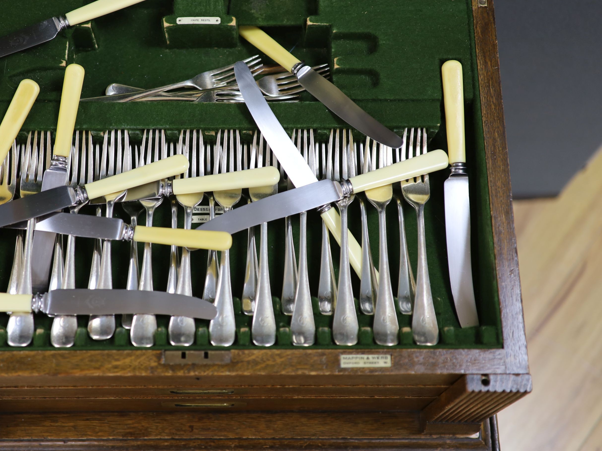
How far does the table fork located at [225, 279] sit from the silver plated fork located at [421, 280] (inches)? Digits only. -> 6.6
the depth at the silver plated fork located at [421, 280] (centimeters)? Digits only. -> 84.2
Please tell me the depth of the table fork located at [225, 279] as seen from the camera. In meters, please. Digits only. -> 0.844
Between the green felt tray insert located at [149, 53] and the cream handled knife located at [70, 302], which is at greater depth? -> green felt tray insert
